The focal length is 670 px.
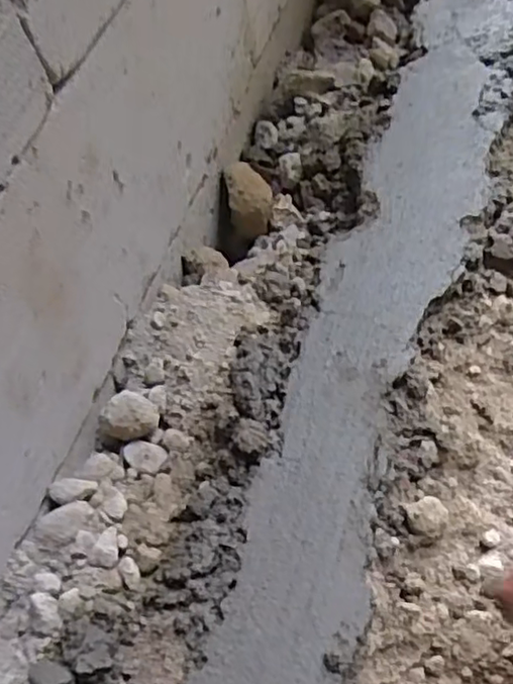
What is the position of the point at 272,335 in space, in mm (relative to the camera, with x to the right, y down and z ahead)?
(14, -5, 584)

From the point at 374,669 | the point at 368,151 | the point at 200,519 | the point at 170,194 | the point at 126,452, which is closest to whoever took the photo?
the point at 374,669

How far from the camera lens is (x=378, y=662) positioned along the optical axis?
0.45m

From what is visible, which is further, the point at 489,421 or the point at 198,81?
the point at 198,81

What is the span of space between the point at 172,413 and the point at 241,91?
0.36m

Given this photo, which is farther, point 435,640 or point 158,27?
point 158,27

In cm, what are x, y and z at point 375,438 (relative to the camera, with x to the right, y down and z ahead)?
(9.2, 7.5, 51.3)

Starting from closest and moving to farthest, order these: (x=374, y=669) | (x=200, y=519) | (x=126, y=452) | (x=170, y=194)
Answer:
(x=374, y=669)
(x=200, y=519)
(x=126, y=452)
(x=170, y=194)

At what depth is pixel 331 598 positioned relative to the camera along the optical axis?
0.46m

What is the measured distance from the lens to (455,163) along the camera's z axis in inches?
25.65

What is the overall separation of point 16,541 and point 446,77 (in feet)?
1.99

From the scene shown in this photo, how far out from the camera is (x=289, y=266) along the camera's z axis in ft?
2.18

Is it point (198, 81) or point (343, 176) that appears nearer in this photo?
point (198, 81)

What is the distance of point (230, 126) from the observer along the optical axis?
2.313 feet

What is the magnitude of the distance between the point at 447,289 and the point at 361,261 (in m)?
0.08

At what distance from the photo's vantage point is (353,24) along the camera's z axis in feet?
2.77

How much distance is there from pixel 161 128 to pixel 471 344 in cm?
31.6

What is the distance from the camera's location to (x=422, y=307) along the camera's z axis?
57.1cm

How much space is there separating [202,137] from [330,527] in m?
0.38

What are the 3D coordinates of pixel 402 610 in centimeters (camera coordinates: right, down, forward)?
(10.3, 18.9, 46.2)

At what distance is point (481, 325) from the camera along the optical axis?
0.58m

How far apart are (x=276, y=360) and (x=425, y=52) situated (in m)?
0.42

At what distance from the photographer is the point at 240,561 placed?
48.1 centimetres
